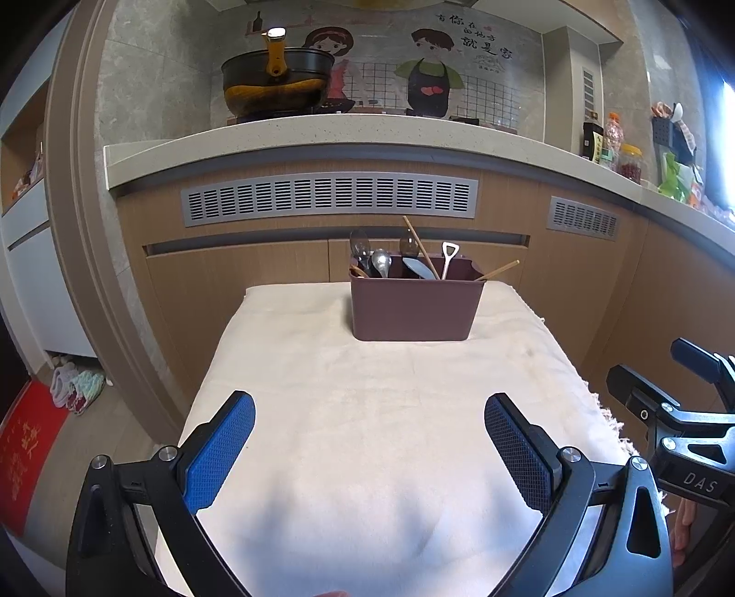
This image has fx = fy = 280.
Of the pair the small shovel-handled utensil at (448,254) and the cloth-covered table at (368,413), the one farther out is the small shovel-handled utensil.
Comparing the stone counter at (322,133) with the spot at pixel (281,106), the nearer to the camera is the stone counter at (322,133).
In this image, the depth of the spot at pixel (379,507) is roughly 8 inches.
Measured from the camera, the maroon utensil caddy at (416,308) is 15 inches away.
